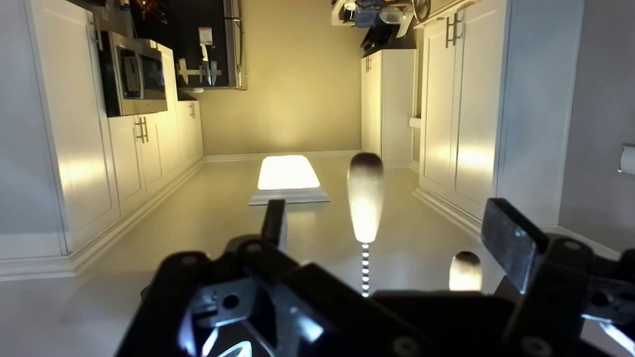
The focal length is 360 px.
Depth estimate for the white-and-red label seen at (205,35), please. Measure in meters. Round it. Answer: Roughly 3.17 m
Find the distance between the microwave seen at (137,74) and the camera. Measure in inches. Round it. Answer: Roughly 81 in
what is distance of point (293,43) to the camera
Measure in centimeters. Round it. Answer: Roughly 385 cm
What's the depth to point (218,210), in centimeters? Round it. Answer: Roughly 232 cm
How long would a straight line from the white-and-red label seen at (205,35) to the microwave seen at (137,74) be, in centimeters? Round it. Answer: Roughly 128 cm
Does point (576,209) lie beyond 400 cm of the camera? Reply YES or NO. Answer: NO
